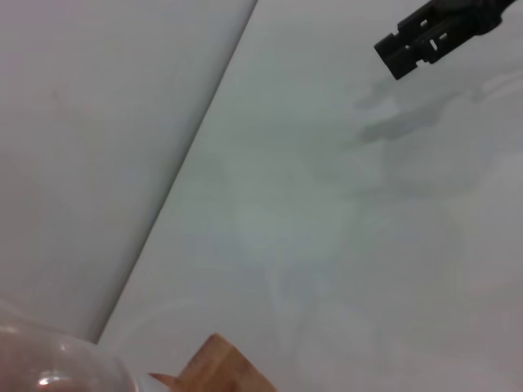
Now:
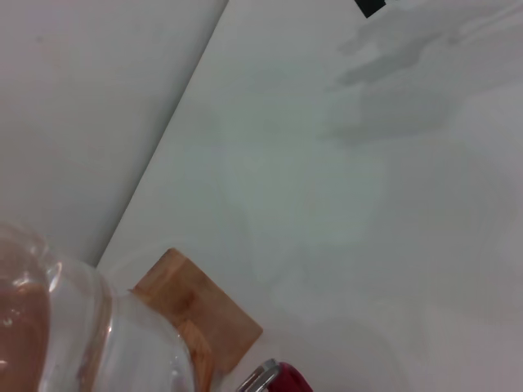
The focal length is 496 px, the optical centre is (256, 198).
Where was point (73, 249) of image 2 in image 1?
[78, 313]
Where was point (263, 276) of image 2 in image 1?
[290, 347]
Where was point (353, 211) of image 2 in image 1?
[385, 276]
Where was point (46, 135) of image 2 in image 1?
[57, 192]
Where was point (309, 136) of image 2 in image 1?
[331, 193]
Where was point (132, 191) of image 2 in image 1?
[141, 246]
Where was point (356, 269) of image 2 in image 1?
[393, 342]
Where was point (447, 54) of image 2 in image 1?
[471, 112]
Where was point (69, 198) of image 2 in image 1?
[77, 258]
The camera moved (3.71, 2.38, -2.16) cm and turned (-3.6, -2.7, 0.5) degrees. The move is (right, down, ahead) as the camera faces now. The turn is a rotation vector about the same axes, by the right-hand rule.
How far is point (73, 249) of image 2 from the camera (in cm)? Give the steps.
Same point in image 1: (78, 313)
Lens distortion: small
With the camera's turn undone = (78, 313) rotated by (3.6, 2.7, -0.5) degrees = (107, 280)
Shift in x = 107 - 73 = 34 px
Pixels from centre = 107 - 256 = -149 px
Depth = (focal length * move right - pixels from centre * move ahead) / shift = (496 * 3.71 - (-149) * (-2.16)) / 34 = (1840.16 - 321.84) / 34 = 1518.32 / 34 = 44.7 cm
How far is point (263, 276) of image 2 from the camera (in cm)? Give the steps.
Same point in image 1: (290, 347)
Lens distortion: small
With the camera's turn undone = (290, 347) rotated by (3.6, 2.7, -0.5) degrees = (314, 314)
Shift in x = 314 - 263 = 51 px
Pixels from centre = 314 - 256 = 58 px
Depth = (focal length * move right - pixels from centre * move ahead) / shift = (496 * 3.71 - 58 * (-2.16)) / 51 = (1840.16 - (-125.28)) / 51 = 1965.44 / 51 = 38.5 cm
